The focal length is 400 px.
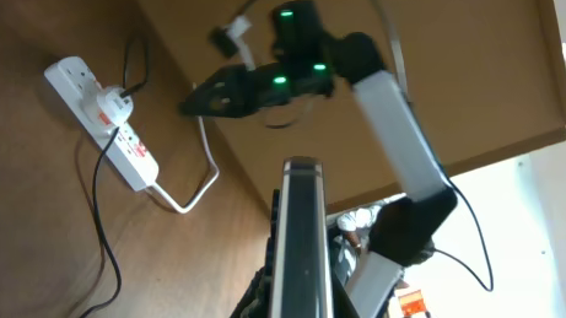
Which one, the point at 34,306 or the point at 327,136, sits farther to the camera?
the point at 327,136

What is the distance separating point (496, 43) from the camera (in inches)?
32.53

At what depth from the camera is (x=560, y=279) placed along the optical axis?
3.052m

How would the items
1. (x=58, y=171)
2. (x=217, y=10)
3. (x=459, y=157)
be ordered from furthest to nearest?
(x=459, y=157)
(x=217, y=10)
(x=58, y=171)

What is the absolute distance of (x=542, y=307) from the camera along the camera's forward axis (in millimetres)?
3183

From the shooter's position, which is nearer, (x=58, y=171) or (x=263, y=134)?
(x=58, y=171)

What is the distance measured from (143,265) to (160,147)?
0.754 ft

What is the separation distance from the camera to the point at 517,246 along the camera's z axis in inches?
117.13

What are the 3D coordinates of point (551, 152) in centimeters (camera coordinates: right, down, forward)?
(185.2, -4.1, 262.8)

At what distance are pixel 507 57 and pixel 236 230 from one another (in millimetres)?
700

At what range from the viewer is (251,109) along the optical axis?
0.532 metres

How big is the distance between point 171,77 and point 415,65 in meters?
0.535

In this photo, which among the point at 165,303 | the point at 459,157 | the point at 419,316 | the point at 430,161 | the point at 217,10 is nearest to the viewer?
the point at 430,161

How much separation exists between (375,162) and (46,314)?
0.771 metres

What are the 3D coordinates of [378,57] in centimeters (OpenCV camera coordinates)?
(12.7, -13.5, 51.8)

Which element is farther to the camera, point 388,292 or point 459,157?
point 459,157

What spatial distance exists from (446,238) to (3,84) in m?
2.983

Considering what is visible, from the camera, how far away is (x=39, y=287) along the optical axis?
40.7cm

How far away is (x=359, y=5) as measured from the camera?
821 millimetres

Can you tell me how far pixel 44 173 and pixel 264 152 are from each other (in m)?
0.605

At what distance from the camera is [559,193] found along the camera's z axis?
2.745m

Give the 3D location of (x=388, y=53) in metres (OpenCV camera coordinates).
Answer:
(0.234, -0.233, 0.861)

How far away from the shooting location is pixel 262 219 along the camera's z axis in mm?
1042
